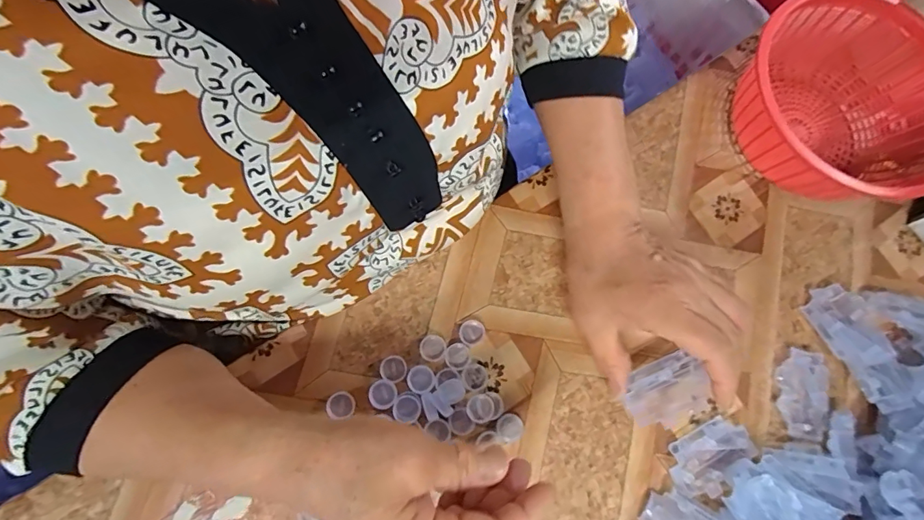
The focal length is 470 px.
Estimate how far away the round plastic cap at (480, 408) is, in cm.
35.7
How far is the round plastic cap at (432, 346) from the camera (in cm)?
36.6
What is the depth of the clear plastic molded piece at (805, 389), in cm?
38.1
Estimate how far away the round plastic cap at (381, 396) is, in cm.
35.0
